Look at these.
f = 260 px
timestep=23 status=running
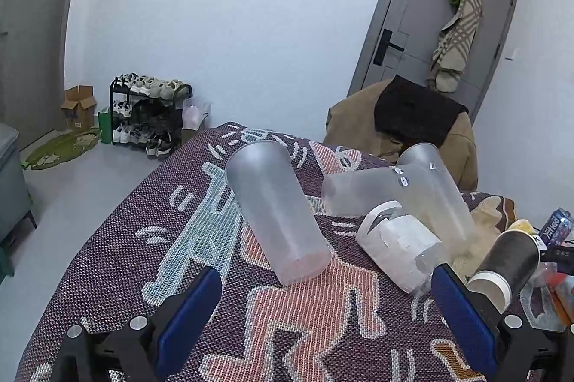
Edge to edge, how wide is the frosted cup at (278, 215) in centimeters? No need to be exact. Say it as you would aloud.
Seven centimetres.

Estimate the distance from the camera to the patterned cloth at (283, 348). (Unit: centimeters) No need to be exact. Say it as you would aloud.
Twenty centimetres.

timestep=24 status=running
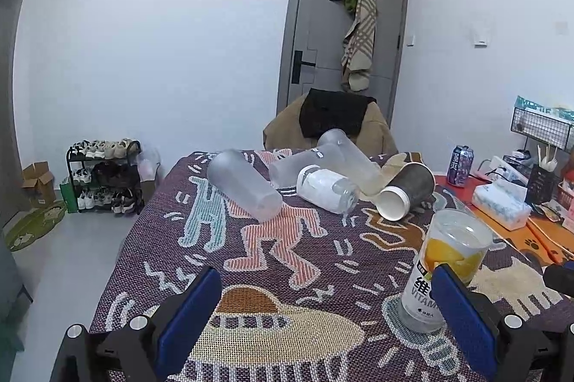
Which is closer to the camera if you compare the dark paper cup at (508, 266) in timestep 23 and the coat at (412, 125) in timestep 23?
The dark paper cup.

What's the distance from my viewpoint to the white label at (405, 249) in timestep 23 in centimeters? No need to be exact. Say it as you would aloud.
Twenty-six centimetres.

